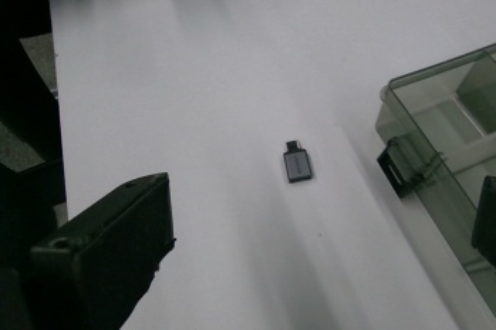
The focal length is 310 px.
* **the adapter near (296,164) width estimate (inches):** 0.6
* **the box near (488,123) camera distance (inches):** 7.5
